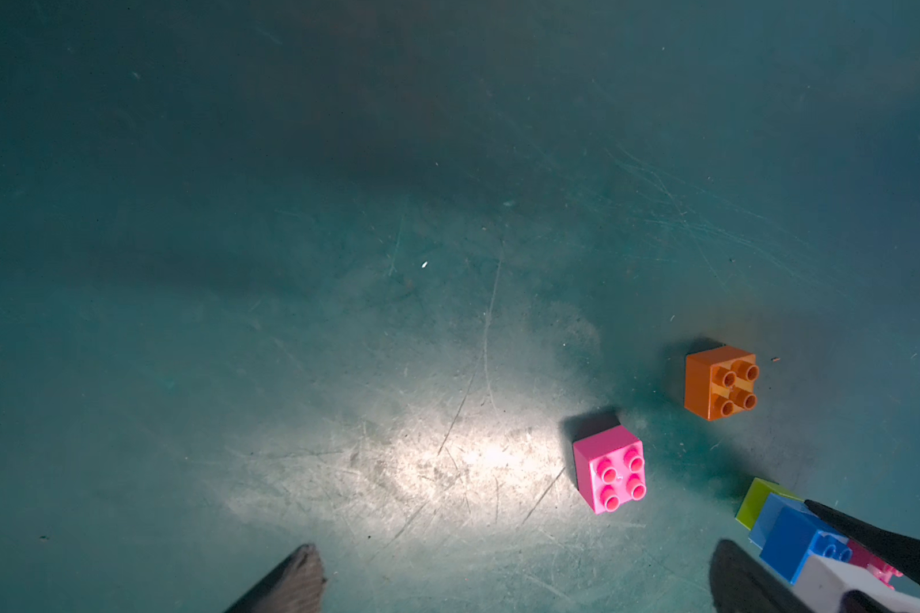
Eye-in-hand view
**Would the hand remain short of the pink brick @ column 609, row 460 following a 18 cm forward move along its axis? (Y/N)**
N

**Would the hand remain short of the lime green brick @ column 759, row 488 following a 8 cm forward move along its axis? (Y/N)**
Y

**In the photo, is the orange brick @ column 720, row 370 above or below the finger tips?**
above

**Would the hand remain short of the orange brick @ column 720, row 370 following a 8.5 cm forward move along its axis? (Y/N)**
Y

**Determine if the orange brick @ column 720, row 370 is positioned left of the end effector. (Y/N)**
N

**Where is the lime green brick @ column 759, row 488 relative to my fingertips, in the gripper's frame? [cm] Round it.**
right: 16 cm, down: 12 cm, forward: 12 cm

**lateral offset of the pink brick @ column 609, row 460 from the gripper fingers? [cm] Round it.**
right: 5 cm

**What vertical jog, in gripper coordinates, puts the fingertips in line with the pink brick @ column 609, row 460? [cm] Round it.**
down: 6 cm

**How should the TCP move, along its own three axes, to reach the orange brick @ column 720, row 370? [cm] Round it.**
right: 11 cm, down: 3 cm, forward: 11 cm

